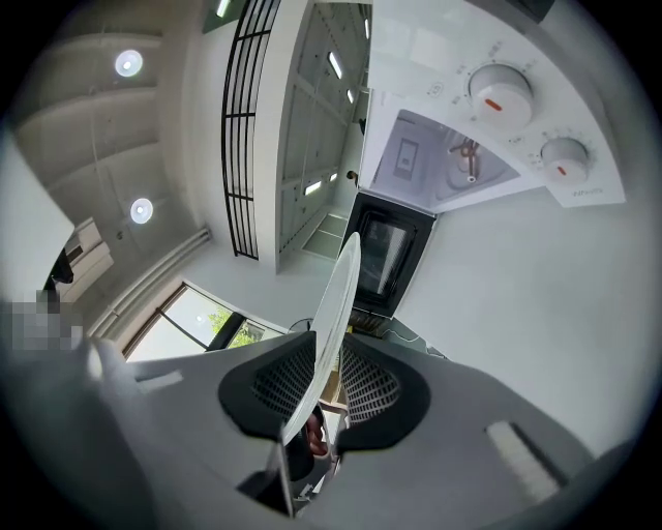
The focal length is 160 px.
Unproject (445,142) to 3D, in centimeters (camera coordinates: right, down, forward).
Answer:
(30.3, -30.9, 29.6)

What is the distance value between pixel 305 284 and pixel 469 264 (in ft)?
11.63

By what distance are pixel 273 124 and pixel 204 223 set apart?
10.347ft

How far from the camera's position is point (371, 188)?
37.4cm

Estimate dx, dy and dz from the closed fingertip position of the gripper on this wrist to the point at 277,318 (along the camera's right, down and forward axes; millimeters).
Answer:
(-1041, 1122, 2794)

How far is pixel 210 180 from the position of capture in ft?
8.65

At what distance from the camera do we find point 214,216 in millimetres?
3230

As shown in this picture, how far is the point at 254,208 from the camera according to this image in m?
2.73

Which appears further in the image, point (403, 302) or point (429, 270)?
point (403, 302)

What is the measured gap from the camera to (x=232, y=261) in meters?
3.56

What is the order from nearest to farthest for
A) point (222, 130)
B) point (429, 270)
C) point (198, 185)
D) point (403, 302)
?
1. point (429, 270)
2. point (403, 302)
3. point (222, 130)
4. point (198, 185)

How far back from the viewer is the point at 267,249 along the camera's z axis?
332.3cm

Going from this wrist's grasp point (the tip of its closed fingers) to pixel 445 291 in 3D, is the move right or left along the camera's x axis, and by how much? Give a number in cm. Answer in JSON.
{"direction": "right", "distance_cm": 25.9}

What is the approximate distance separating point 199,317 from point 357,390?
4.07m

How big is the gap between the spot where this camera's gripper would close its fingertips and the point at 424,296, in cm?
36.8

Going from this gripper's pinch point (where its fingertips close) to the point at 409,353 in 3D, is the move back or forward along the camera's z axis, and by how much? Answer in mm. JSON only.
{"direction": "back", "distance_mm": 33}

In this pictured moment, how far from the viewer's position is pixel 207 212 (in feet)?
10.44

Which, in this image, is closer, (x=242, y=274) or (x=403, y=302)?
(x=403, y=302)

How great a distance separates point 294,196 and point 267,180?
1.11m

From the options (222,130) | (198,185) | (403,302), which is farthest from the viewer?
(198,185)

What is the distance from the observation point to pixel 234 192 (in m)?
2.76

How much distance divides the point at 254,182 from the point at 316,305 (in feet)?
8.86

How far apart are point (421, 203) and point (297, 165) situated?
329.2 centimetres

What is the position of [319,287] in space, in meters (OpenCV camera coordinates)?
(-0.270, 0.667, 3.666)

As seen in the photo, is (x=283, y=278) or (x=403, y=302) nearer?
(x=403, y=302)

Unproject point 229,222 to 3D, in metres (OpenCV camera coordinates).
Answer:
(-2.341, -0.861, 3.184)

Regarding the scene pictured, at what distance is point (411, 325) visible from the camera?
1.273 feet
